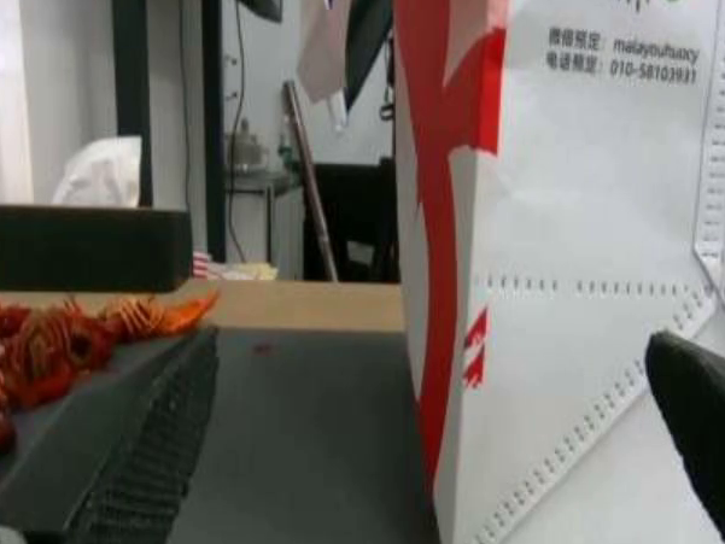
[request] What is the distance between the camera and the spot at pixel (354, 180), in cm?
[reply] It's about 273.7 cm away.
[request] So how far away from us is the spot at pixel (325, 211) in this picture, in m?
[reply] I'd estimate 2.776 m.
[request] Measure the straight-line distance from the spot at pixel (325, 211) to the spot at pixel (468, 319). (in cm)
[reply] Around 258.2 cm, point to point.
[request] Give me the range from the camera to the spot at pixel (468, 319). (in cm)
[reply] Close to 21.3 cm.
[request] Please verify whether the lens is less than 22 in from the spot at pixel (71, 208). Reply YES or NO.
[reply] NO
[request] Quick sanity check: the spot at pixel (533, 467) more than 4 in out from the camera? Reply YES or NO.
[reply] YES
